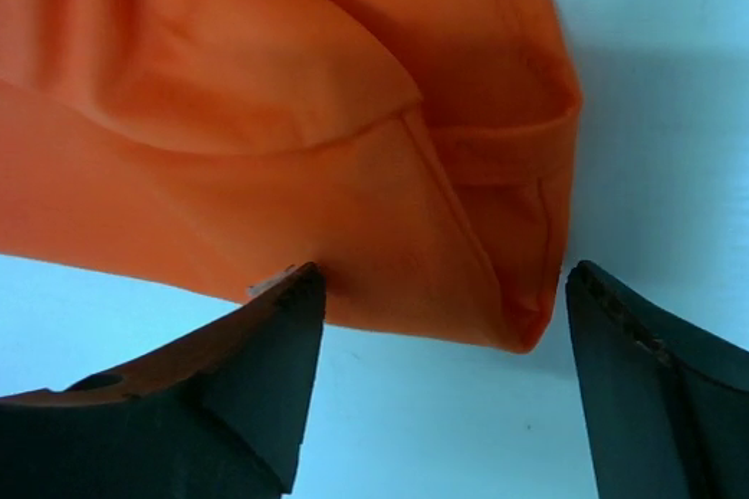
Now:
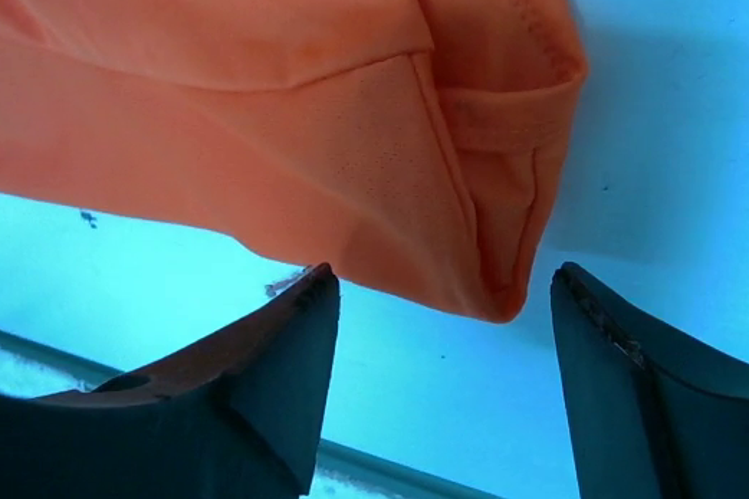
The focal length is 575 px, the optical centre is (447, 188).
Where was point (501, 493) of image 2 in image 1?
out of view
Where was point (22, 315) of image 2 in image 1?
hidden
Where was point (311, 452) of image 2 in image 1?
on the gripper
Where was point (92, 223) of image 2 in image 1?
hidden
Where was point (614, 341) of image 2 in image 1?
on the gripper
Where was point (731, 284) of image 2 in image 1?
hidden
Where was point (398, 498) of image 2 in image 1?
out of view
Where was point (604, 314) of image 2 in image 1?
on the gripper
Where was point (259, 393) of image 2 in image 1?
on the gripper
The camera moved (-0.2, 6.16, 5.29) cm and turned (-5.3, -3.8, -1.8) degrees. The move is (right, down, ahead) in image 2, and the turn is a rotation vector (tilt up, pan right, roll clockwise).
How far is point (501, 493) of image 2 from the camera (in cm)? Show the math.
Same point in image 1: out of view, so can't triangulate
Depth by eye ≈ 23.8 cm
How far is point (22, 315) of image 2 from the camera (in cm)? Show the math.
Same point in image 1: hidden, so can't triangulate
Depth by eye ≈ 35.0 cm
